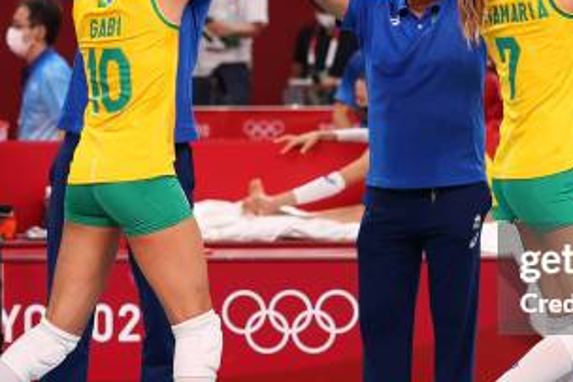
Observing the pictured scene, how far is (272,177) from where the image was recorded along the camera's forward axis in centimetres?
2195

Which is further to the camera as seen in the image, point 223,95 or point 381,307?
point 223,95

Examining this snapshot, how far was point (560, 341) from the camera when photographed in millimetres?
13002

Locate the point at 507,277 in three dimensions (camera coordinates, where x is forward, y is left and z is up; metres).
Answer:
(19.53, -1.07, -0.42)

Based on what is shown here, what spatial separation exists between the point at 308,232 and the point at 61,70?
11.4 ft

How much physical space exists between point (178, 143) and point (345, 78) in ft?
31.7

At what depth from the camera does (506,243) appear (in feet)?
62.6

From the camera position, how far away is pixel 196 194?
2198cm

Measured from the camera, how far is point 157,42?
1289cm

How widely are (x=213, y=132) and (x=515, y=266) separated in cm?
870

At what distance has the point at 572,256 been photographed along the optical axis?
12.9 metres

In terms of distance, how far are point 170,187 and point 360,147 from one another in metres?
8.91

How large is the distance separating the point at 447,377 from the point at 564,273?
1132 mm

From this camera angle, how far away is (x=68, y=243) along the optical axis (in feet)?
42.9

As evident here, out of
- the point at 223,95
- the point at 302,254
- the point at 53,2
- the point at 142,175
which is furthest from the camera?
the point at 223,95

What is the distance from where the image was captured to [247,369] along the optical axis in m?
19.3

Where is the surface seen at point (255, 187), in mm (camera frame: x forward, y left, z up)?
(21357, 164, 20)

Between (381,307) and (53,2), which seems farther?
(53,2)

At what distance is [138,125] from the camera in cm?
1287

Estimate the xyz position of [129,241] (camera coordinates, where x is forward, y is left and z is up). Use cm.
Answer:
(1305, 51, -16)

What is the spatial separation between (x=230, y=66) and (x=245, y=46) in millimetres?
343

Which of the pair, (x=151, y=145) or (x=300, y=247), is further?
(x=300, y=247)

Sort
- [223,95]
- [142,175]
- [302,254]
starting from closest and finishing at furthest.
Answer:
1. [142,175]
2. [302,254]
3. [223,95]
